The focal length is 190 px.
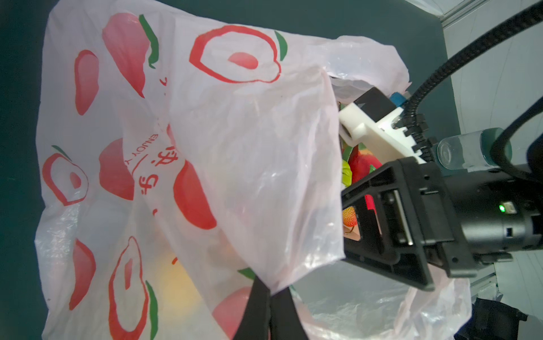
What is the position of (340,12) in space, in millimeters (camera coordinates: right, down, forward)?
(169, -329, 429)

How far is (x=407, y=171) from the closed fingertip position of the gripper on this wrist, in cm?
10.7

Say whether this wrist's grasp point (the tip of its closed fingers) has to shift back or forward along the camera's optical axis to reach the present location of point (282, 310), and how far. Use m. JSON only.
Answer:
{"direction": "back", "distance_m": 0.028}

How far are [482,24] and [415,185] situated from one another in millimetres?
828

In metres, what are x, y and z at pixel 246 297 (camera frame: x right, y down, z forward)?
(-0.009, 0.056, 0.089)

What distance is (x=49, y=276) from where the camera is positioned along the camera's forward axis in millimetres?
202

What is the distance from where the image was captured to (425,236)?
107 millimetres

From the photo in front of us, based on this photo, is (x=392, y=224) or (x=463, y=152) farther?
(x=463, y=152)

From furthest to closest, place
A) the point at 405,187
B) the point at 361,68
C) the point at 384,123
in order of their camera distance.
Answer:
the point at 361,68 > the point at 384,123 > the point at 405,187

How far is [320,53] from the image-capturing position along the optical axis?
176 millimetres

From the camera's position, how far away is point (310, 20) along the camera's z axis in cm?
39.1

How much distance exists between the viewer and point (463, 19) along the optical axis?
605 mm

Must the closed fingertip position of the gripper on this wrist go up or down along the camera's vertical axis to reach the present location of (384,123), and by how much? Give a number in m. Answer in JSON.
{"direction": "up", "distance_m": 0.086}

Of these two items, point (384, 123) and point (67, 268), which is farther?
point (67, 268)

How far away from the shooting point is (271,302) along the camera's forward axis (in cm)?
7.4

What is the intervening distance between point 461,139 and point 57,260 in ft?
2.603

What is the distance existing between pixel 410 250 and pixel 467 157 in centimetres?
55.3

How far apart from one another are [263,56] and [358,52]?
11.7 cm

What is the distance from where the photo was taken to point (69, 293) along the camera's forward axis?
20.5 centimetres

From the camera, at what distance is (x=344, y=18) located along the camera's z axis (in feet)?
1.417

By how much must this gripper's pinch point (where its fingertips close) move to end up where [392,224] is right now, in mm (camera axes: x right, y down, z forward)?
(79, -18, 23)

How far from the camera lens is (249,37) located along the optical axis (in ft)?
0.454

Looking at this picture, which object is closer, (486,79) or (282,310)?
(282,310)

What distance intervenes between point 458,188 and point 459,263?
0.165 ft

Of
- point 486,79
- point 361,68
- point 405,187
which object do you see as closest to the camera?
point 405,187

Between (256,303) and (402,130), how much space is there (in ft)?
0.543

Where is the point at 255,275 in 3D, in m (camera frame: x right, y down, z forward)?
(-0.005, 0.046, 0.087)
